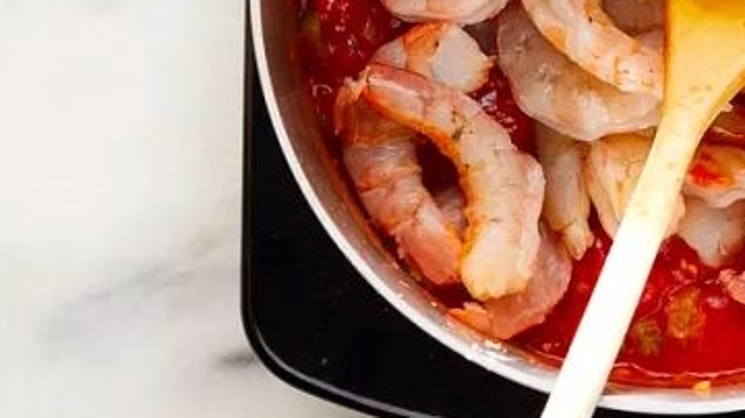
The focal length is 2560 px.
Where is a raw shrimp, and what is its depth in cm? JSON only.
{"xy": [398, 150], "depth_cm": 70.0}
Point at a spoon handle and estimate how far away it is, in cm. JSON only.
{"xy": [597, 342], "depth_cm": 64.8}
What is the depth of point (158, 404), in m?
0.77
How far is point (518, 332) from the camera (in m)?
0.70
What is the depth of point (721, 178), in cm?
70.0
